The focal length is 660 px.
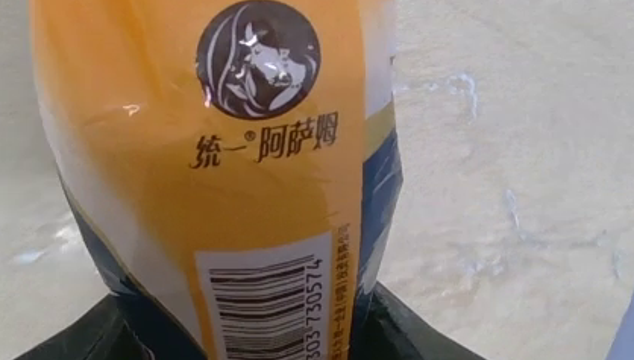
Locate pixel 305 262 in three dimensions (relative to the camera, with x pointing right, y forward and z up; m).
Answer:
(-0.002, 0.091, -0.011)

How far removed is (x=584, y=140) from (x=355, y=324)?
0.163m

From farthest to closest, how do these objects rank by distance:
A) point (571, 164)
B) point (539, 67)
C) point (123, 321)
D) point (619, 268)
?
1. point (619, 268)
2. point (571, 164)
3. point (539, 67)
4. point (123, 321)

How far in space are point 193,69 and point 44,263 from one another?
0.127m

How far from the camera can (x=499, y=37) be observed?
21.1 centimetres

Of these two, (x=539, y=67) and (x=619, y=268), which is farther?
(x=619, y=268)

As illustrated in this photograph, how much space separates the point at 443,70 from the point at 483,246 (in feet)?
0.228

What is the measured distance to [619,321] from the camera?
0.938 feet

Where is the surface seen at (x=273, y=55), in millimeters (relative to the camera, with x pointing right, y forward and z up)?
(-5, 77, 14)

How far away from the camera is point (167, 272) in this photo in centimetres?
8.7

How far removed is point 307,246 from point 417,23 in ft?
0.410

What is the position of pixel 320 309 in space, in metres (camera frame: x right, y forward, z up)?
(0.000, 0.097, -0.019)

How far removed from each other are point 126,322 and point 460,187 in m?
0.148

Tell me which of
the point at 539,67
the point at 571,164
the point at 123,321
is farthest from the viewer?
the point at 571,164

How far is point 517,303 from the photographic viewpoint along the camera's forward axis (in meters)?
0.258

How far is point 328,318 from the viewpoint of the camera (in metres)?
0.099

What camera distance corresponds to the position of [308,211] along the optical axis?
87 mm

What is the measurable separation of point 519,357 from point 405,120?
0.399ft

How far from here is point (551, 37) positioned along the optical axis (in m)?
0.218

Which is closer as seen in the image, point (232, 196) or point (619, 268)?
point (232, 196)

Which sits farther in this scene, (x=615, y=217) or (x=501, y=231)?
(x=615, y=217)

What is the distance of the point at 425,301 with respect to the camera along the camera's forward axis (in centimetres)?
24.0

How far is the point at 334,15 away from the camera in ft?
0.259
